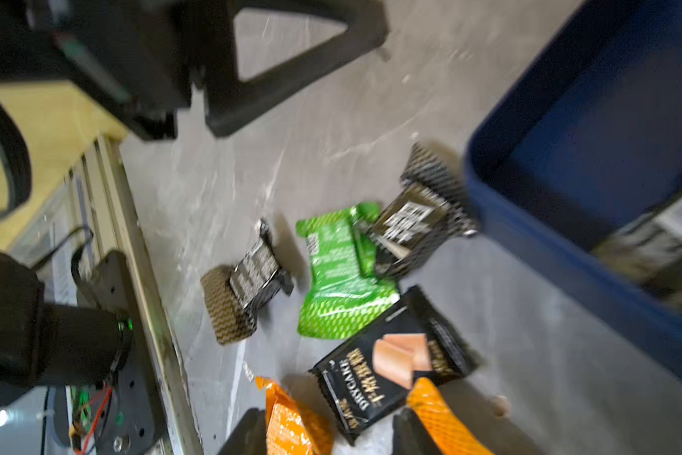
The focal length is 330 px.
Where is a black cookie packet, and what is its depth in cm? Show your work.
Location: (409, 343)
Endpoints: (334, 413), (450, 322)
Apparent span = sqrt((450 - 334)^2 + (413 - 322)^2) = 147 px
Real span ≈ 8.1 cm
Depth = focal length * real span / apparent span = 330 * 8.1 / 147 = 18.2 cm
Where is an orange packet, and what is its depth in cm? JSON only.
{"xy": [298, 430], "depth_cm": 19.2}
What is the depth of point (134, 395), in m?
0.274
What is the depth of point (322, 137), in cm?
27.9
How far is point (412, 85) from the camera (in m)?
0.253
